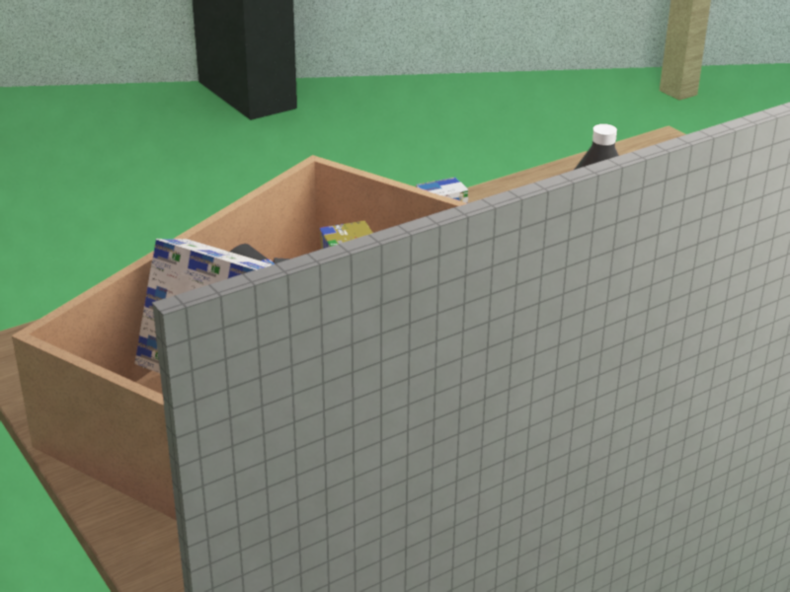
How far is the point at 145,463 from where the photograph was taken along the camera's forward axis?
58.09 inches

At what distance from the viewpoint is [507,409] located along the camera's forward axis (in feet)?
4.073

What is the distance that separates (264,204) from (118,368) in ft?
1.098

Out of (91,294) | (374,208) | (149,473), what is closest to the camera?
(149,473)

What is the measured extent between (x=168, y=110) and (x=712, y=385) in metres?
3.629

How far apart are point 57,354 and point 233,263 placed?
0.243 meters

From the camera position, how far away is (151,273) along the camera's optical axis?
1653 mm

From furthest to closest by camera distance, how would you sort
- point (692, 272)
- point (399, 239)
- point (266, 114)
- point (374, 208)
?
point (266, 114) → point (374, 208) → point (692, 272) → point (399, 239)

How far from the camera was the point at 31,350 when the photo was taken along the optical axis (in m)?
1.507

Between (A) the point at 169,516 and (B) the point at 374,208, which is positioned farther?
(B) the point at 374,208

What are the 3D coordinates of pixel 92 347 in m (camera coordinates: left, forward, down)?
(0.388, 1.625, 0.066)

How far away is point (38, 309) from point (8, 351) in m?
1.855

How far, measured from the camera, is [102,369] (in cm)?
145.9

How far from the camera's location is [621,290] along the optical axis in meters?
1.257

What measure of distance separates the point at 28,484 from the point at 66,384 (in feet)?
5.109

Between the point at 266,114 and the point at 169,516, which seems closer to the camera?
the point at 169,516

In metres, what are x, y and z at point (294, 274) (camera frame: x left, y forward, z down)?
(0.080, 1.011, -0.017)

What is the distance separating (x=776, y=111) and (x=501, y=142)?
327.4 cm

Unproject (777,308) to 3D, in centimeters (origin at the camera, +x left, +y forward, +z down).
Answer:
(-43.3, 143.3, 1.4)

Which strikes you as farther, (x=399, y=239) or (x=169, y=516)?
(x=169, y=516)

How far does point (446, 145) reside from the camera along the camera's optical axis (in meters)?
4.513

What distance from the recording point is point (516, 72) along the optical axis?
5.096 meters

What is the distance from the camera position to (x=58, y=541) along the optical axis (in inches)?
109.67
